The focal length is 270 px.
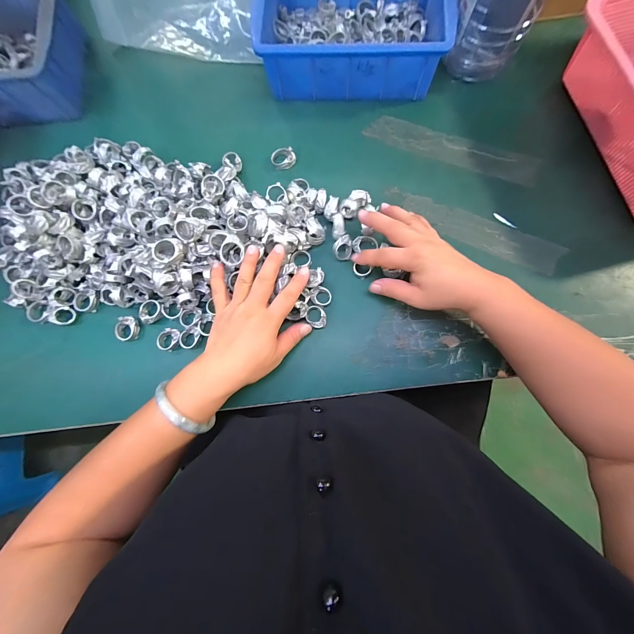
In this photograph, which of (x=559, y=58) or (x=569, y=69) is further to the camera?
(x=559, y=58)

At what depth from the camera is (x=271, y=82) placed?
1.202ft

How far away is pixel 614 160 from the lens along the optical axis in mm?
335

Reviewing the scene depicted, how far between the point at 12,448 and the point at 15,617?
0.99 meters

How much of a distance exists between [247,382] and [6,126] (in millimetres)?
526

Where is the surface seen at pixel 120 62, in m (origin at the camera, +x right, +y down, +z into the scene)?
(-0.307, -0.398, 0.427)

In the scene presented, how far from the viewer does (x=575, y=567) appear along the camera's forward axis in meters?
0.13

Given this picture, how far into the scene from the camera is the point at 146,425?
258mm

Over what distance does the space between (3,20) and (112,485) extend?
67.3 centimetres

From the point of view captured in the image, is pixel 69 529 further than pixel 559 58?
No

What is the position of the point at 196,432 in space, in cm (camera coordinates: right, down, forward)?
(-11.6, 11.1, 26.4)

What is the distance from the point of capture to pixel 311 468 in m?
0.18

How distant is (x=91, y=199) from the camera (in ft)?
1.11

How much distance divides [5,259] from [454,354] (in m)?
0.56

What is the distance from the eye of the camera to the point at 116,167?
367 mm

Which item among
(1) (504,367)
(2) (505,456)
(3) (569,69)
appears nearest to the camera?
(1) (504,367)

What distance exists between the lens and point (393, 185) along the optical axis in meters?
0.37

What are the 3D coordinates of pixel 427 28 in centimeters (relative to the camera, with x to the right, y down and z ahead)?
(15.3, -39.8, 37.8)

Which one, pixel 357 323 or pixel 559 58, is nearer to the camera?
pixel 357 323

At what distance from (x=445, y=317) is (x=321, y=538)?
0.877 feet

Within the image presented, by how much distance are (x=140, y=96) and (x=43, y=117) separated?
0.436ft

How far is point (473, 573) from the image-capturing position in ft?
0.44

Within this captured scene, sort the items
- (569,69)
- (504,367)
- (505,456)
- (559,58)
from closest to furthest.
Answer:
(504,367)
(569,69)
(559,58)
(505,456)
